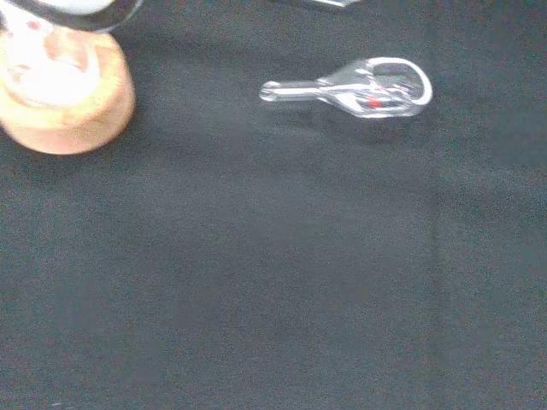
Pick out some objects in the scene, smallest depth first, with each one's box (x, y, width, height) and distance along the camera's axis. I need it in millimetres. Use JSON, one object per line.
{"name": "round wooden stand", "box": [0, 33, 135, 122], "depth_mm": 300}
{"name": "clear glass vessel", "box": [260, 57, 172, 62], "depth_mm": 347}

